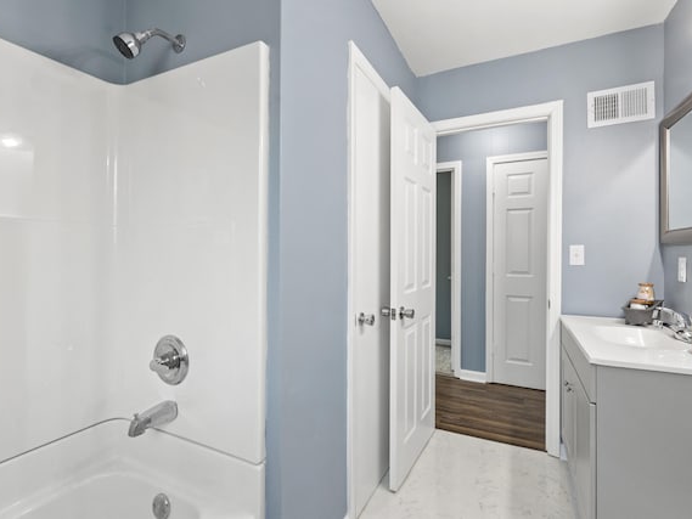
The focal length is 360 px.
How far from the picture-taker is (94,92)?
1427mm

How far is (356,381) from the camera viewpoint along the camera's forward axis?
5.34 ft

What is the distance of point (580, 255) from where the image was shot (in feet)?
7.01

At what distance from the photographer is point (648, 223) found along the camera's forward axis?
199cm

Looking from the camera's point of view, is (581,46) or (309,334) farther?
(581,46)

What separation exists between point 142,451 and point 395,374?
1111mm

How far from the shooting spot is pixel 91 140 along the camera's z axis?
143cm

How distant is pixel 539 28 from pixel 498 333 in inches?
95.7

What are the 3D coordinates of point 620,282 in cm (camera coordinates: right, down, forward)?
(159, 13, 205)

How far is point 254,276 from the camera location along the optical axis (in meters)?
1.18

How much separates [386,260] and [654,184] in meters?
1.57

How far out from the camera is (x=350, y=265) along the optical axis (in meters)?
1.58

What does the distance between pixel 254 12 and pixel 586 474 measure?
6.88 feet

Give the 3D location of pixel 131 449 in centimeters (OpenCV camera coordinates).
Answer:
(-85, 75, 145)

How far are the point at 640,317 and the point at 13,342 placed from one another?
272 centimetres

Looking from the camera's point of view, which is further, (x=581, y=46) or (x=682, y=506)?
(x=581, y=46)

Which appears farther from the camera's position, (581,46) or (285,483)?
(581,46)

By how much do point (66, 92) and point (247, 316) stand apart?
107 cm

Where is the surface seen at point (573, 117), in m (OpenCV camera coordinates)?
(1.38, -0.86, 2.15)

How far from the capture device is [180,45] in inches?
52.3

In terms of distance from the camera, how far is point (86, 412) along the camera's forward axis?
141 centimetres
